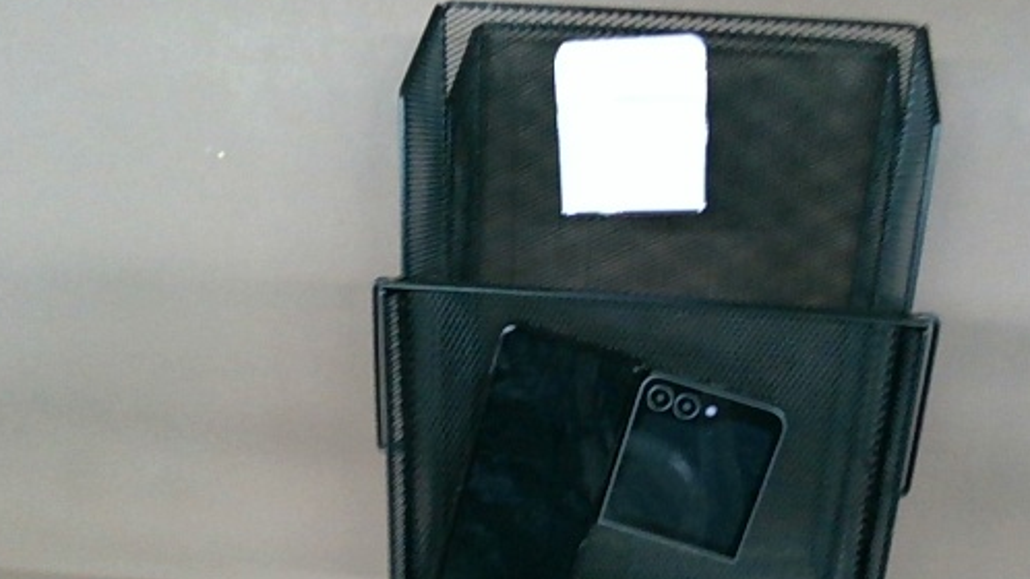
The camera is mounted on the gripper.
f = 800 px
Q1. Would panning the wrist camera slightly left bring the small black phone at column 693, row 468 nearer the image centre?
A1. no

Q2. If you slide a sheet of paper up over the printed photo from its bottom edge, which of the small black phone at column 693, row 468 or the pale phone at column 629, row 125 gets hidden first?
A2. the small black phone

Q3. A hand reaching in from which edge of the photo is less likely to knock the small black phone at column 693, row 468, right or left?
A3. left

